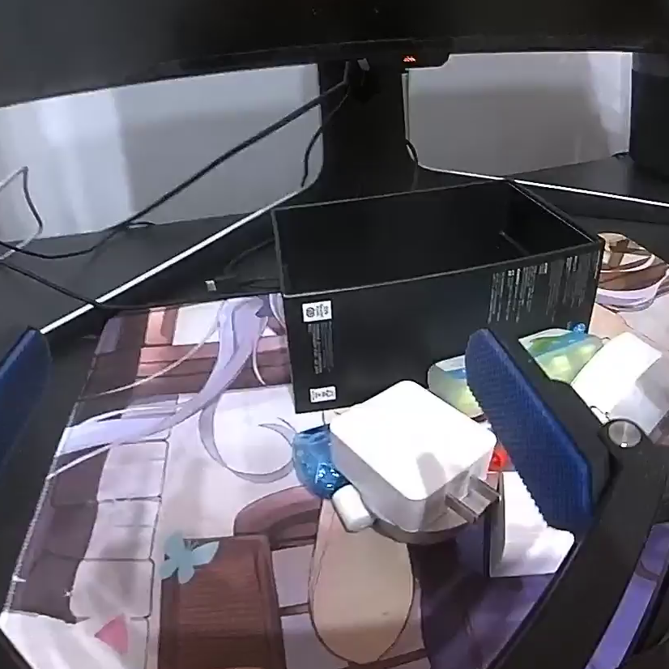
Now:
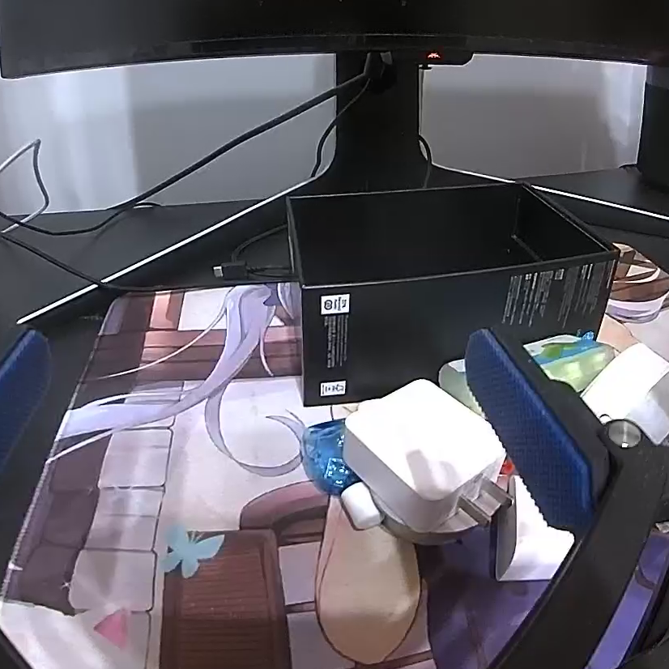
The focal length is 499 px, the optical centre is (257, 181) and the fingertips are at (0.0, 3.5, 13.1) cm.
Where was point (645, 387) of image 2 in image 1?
[632, 377]
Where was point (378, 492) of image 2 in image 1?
[366, 493]
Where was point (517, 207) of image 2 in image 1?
[506, 204]
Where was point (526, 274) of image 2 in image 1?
[509, 270]
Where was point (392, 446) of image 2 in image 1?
[377, 448]
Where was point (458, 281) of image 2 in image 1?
[442, 281]
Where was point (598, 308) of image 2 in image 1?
[586, 299]
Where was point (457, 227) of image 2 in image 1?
[445, 228]
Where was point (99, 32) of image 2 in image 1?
[88, 58]
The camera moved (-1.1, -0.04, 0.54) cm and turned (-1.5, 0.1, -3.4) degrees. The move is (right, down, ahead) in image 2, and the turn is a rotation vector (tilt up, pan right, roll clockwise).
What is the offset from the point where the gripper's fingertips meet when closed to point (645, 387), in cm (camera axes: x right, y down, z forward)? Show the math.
In image 1: (632, 377)
Lens distortion: too large to triangulate
Depth ≈ 13.7 cm
Right of the camera ≈ 15.0 cm
Down from the camera ≈ 8.0 cm
Offset = (right, down, depth) - fingertips = (15.0, 8.0, 13.7) - (0.0, 3.5, 13.1) = (15.0, 4.5, 0.6) cm
Is that point where the fingertips would close? no
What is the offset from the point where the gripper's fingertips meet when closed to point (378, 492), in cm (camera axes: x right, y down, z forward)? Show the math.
In image 1: (366, 493)
Lens distortion: too large to triangulate
Depth ≈ 15.8 cm
Right of the camera ≈ 4.6 cm
Down from the camera ≈ 11.7 cm
Offset = (right, down, depth) - fingertips = (4.6, 11.7, 15.8) - (0.0, 3.5, 13.1) = (4.6, 8.2, 2.7) cm
Is that point where the fingertips would close? no
